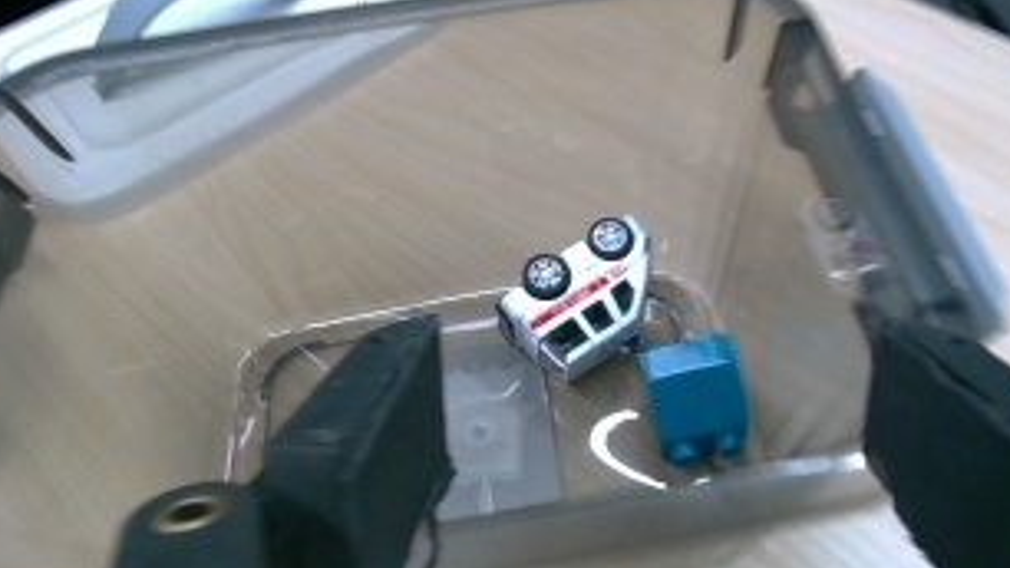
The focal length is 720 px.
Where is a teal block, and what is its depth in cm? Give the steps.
Position in the image: (694, 401)
Edge pixels: (651, 411), (743, 388)
Size in the image = sqrt((743 - 651)**2 + (411 - 388)**2) = 95 px
True size ~ 3.3 cm
Distance = focal length * true size / size in the image = 720 * 3.3 / 95 = 25.0 cm
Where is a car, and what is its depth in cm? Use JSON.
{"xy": [582, 302], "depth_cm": 25.3}
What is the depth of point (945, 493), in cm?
8.0
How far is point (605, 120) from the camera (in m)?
0.252
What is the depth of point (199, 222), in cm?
25.5
